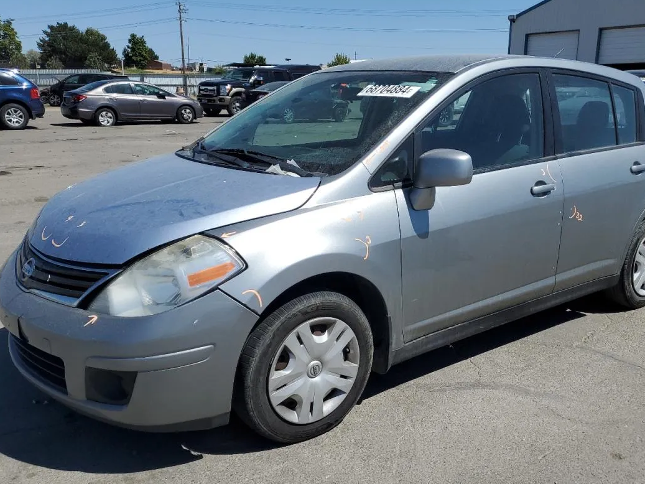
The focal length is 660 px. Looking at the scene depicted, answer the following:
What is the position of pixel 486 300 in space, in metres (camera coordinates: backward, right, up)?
(-3.68, 0.93, -0.33)

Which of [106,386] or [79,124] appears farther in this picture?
[79,124]

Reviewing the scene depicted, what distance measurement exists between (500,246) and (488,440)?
3.53 feet

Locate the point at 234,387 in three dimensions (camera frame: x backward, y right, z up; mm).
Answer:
(-2841, -381, -627)

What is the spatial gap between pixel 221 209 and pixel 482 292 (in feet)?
5.20

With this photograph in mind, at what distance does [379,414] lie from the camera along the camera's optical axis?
11.0 feet

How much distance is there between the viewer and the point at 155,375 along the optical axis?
8.64ft

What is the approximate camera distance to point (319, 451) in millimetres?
3029

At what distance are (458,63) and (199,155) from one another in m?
1.60

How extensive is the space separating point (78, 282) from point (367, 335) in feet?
4.36

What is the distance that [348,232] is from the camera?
303cm

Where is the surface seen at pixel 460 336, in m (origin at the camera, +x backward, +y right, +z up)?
(-3.63, 0.77, -0.53)

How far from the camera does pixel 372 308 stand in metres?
3.26

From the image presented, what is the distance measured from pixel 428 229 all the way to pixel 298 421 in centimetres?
113

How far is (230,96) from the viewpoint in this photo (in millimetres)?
25789

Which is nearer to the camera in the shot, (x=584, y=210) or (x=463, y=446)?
(x=463, y=446)

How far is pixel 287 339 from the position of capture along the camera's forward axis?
2888 mm

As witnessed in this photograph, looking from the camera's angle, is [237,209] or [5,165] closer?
[237,209]

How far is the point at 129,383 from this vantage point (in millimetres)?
2666

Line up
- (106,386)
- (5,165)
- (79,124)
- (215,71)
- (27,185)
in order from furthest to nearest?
1. (215,71)
2. (79,124)
3. (5,165)
4. (27,185)
5. (106,386)

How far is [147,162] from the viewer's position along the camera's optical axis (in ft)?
13.2

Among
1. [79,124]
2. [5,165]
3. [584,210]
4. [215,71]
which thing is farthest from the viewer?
[215,71]

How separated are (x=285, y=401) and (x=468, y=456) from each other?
88cm
